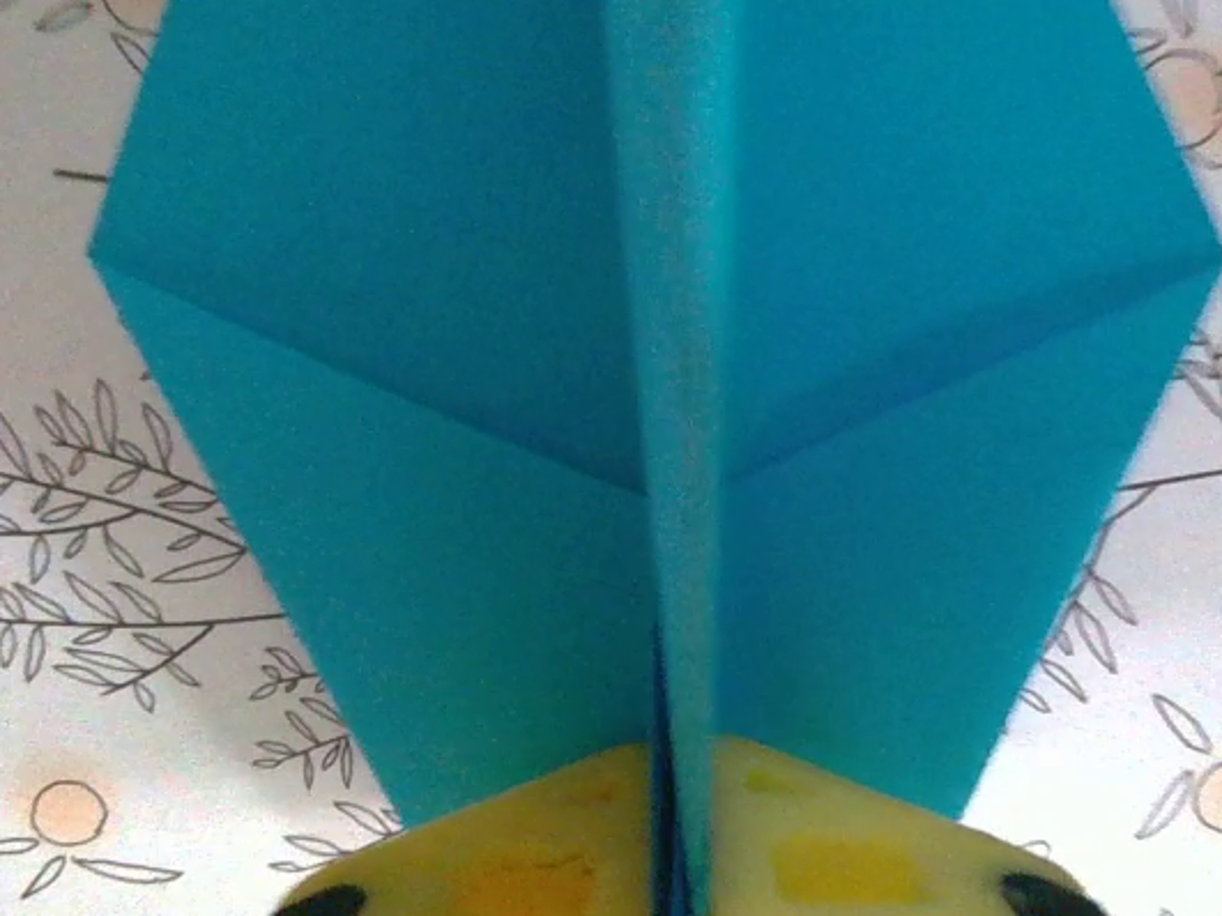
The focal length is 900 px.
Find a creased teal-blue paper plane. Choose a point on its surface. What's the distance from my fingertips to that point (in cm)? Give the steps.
Where the fingertips would meet: pixel (683, 782), depth ≈ 9.4 cm
Creased teal-blue paper plane: pixel (608, 275), depth ≈ 8.5 cm
Ahead = object depth − fingertip depth = 8.5 − 9.4 = -0.9 cm
Right of the fingertips ≈ -0.7 cm
Down from the fingertips ≈ -5.1 cm
Total distance = √(ahead² + right² + down²) = √((-0.9)² + (-0.7)² + (-5.1)²) = 5.2 cm
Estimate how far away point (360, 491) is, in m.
0.087
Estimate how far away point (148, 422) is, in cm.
9.3
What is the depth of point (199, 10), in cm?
8.1
